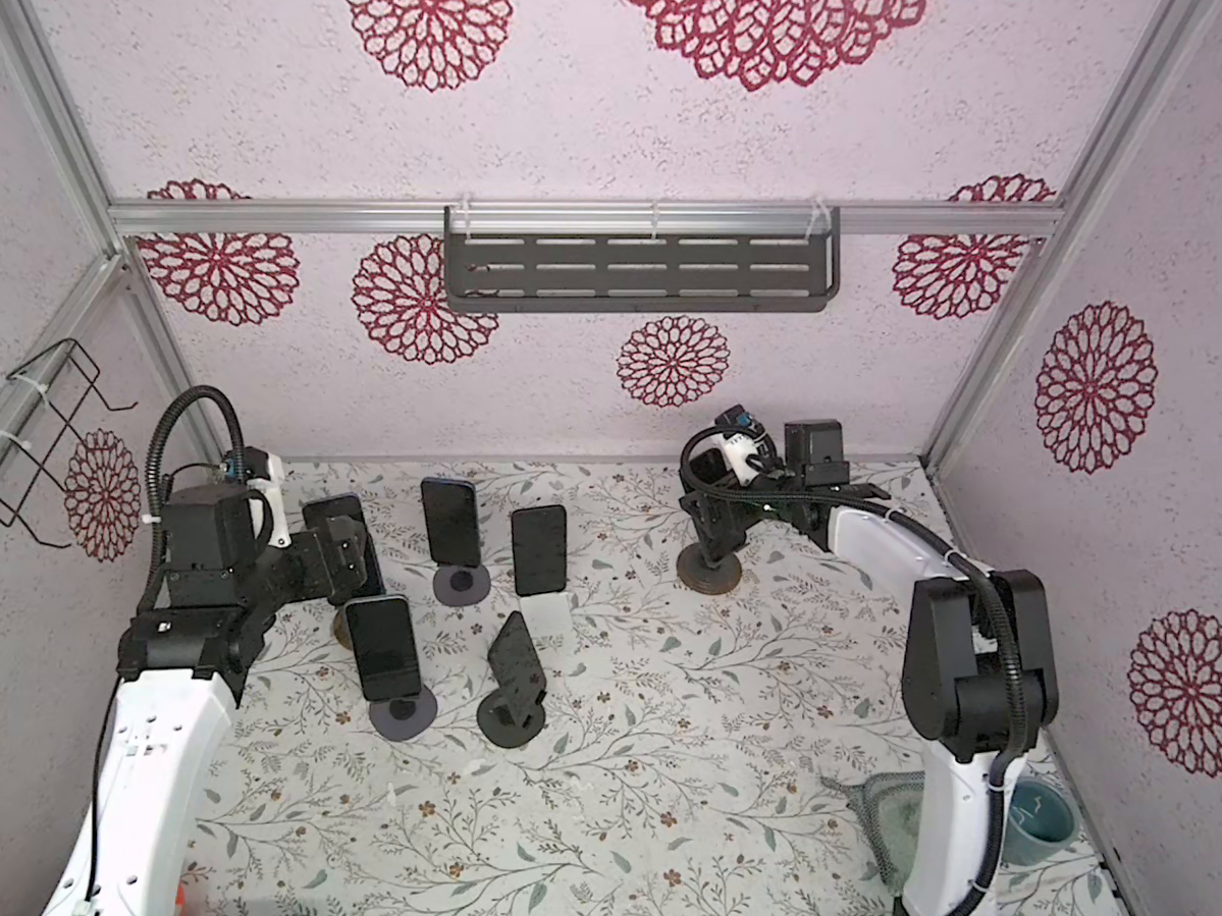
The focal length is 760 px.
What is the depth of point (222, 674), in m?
0.517
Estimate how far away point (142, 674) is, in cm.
50.5
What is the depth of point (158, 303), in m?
1.044
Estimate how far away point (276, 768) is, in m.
0.914
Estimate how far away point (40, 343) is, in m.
0.841
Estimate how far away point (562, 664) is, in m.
1.012
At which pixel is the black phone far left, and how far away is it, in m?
(371, 573), 0.977 m
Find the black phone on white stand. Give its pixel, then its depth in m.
(536, 526), 0.960 m
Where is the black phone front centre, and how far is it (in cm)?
(522, 676), 102.6 cm
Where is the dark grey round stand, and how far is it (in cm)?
(509, 717), 88.5 cm
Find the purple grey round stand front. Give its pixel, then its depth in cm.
(399, 719), 95.2 cm
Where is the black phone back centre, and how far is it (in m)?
(453, 516), 0.979 m
